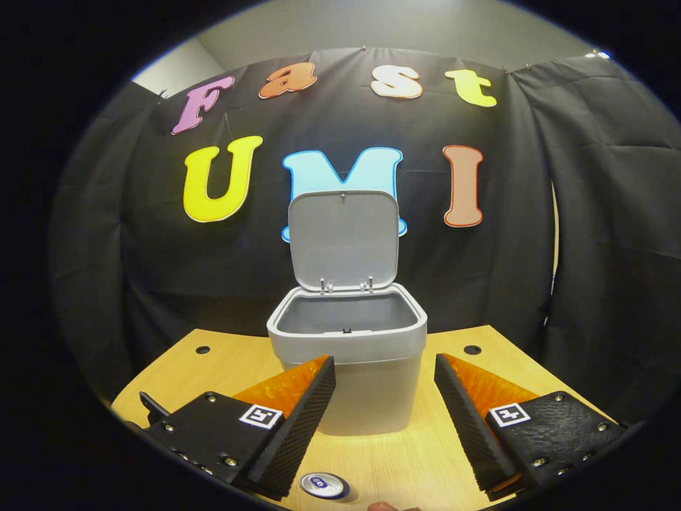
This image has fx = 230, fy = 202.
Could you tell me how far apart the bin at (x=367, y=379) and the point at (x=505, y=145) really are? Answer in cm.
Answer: around 85.9 centimetres
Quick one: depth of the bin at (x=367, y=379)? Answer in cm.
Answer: around 24.5 centimetres
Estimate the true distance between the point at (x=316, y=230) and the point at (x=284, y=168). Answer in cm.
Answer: around 34.5 centimetres
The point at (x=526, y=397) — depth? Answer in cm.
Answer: around 5.9 centimetres
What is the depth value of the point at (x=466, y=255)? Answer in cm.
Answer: around 63.1 centimetres
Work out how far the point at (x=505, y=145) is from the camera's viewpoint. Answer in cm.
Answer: around 53.9 centimetres
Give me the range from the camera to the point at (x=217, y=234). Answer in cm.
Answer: around 64.2 centimetres
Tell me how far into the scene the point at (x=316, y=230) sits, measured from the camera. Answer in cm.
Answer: around 39.0 centimetres
